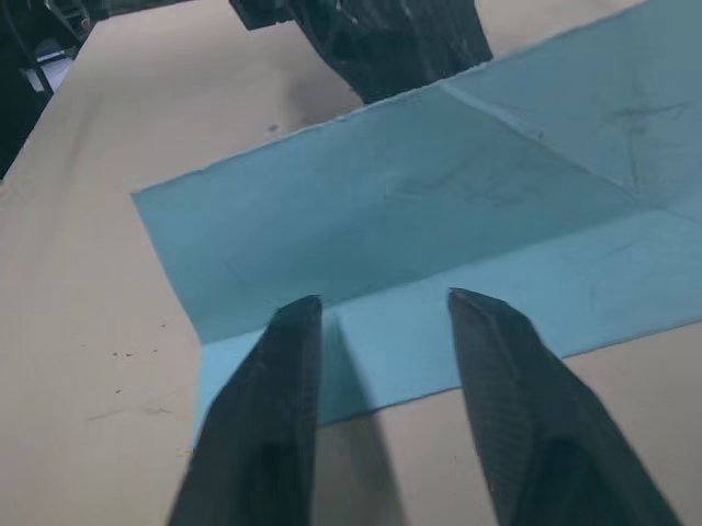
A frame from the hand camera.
Taking depth into account, the point at (564, 152) and the point at (330, 330) are 72 millimeters apart.
The point at (330, 330) appears at a camera distance of 106 millimeters.
From the look of it, the point at (564, 152) is 105 millimeters from the camera.
The camera sees the point at (611, 52) at a depth of 96 millimeters.
From the look of it, the point at (287, 220) is 102 millimeters from the camera.
